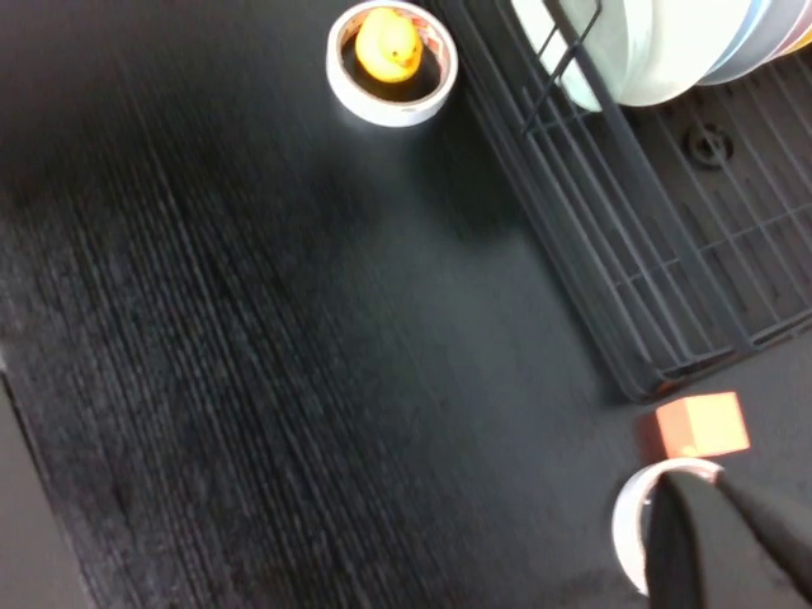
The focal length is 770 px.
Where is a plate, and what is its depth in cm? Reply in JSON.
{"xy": [618, 38], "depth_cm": 55.1}
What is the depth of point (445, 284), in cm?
52.7
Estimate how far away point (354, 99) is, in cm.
54.5
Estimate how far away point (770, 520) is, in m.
0.097
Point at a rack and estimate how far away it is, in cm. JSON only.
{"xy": [669, 212], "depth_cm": 42.5}
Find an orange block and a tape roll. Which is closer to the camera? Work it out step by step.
Orange block: pixel (700, 425), depth ≈ 49.4 cm
Tape roll: pixel (376, 111), depth ≈ 54.6 cm
Depths: 49.4 < 54.6
Closer to the camera: orange block
